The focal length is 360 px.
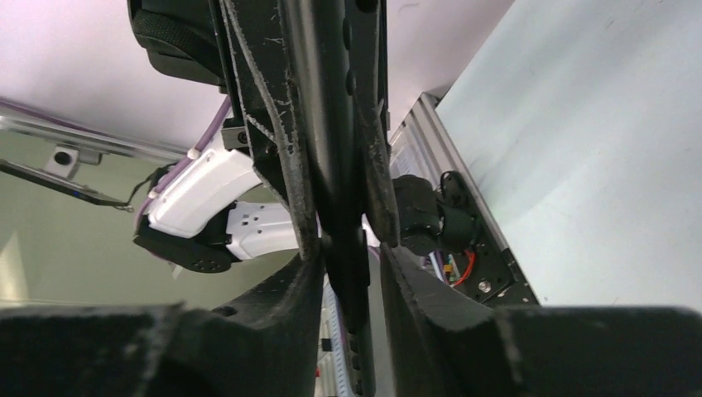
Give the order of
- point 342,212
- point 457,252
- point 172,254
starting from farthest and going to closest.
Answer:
point 457,252 → point 172,254 → point 342,212

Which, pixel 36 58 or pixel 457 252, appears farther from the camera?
pixel 36 58

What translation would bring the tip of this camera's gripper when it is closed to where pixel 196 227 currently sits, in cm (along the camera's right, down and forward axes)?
(-17.1, 1.3, 23.8)

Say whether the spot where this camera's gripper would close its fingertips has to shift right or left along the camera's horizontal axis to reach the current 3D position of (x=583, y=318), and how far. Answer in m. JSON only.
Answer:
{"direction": "right", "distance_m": 0.022}

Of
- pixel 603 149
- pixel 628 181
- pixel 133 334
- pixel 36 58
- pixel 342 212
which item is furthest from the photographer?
pixel 36 58

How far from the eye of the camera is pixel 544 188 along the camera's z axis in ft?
1.36

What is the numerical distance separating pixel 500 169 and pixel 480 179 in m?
0.04

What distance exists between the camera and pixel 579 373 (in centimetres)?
3.0

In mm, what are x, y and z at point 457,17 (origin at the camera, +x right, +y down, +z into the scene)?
(174, -307, 595)

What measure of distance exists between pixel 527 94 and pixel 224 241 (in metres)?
0.43

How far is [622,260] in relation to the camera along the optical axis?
1.075 ft

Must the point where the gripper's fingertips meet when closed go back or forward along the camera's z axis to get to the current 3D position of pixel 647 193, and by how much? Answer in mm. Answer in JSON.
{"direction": "forward", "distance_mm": 171}

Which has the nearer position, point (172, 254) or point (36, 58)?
point (172, 254)

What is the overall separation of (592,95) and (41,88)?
0.79 metres

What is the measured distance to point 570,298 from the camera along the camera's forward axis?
363mm

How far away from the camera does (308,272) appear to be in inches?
3.93

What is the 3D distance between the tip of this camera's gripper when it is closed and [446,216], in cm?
33.6

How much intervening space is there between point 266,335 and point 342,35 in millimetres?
68

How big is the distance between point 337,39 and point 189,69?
181mm

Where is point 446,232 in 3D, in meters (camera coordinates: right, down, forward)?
(0.119, 0.042, 0.456)

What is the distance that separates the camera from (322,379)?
809 millimetres

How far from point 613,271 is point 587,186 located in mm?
91

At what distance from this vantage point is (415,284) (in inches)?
3.58

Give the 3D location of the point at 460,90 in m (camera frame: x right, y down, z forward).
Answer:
(0.178, -0.182, 0.591)

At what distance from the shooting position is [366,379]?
0.459ft

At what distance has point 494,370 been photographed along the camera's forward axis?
0.121ft

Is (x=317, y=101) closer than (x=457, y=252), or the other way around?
(x=317, y=101)
